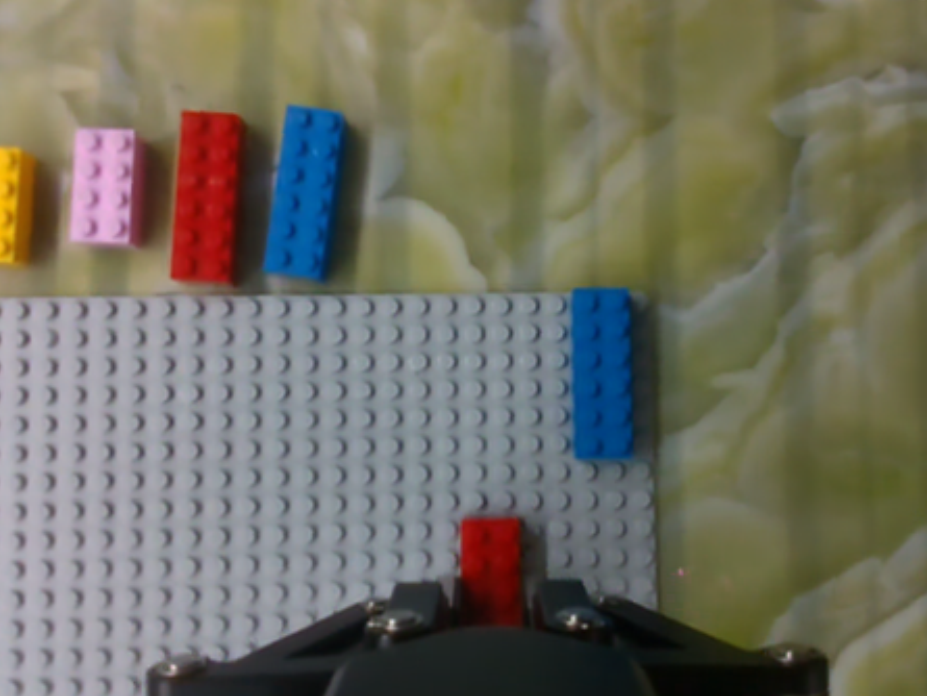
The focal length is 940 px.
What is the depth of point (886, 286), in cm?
27.9
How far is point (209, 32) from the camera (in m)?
0.275
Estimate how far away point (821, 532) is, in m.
0.273
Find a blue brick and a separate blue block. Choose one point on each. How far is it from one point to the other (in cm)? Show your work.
Blue brick: pixel (605, 353), depth ≈ 26.3 cm
Separate blue block: pixel (307, 184), depth ≈ 26.4 cm
Difference across the image ≈ 9.6 cm
Depth difference = 26.4 - 26.3 = 0.1 cm
Distance = sqrt(difference across the image^2 + depth difference^2) = sqrt(9.6^2 + 0.1^2) = 9.6 cm
